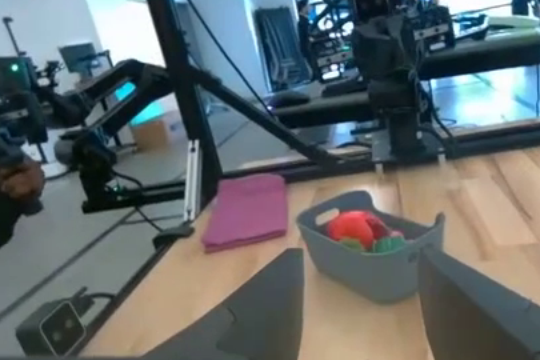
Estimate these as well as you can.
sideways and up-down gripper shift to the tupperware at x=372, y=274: right 0.031 meters; down 0.157 meters
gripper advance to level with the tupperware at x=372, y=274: 0.248 meters
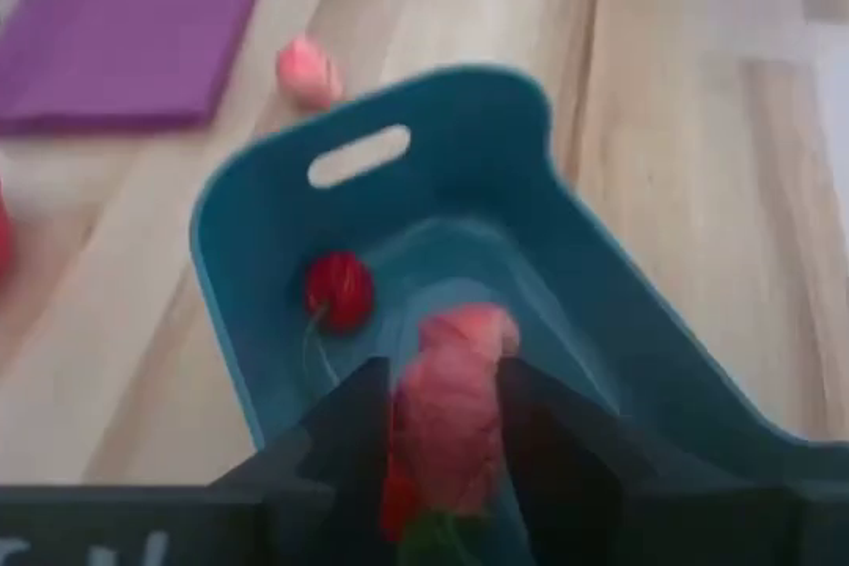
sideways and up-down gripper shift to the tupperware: left 0.052 meters; up 0.006 meters
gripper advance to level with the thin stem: 0.058 meters
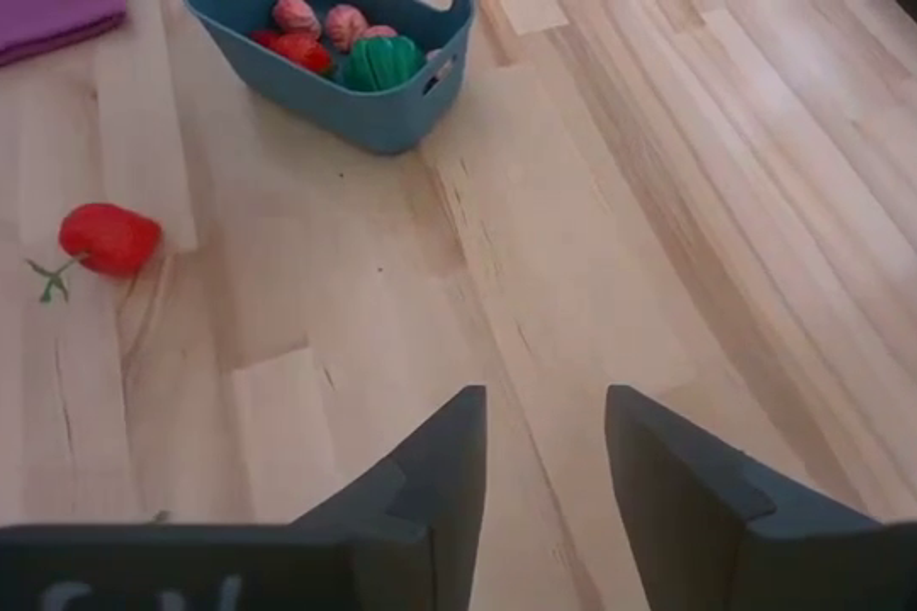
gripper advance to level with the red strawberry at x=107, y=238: 0.179 meters
